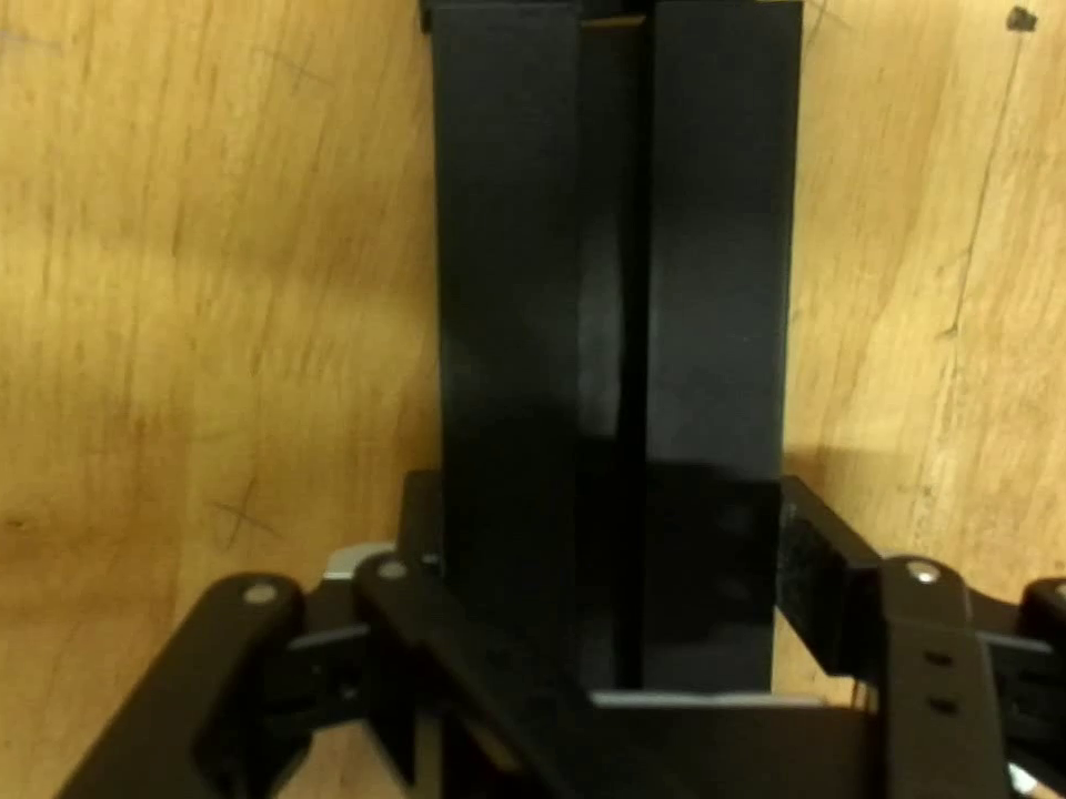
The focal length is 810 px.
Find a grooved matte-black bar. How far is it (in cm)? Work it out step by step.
Location: (724, 40)
Edges: (649, 344), (783, 345)
Size in pixels = √((783 − 649)² + (345 − 344)²) = 134 px
Physical size ≈ 2.3 cm
Depth = focal length × physical size / size in pixels = 810 × 2.3 / 134 = 13.9 cm
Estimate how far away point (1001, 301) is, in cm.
16.9
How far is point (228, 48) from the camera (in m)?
0.15
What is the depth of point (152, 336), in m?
0.16
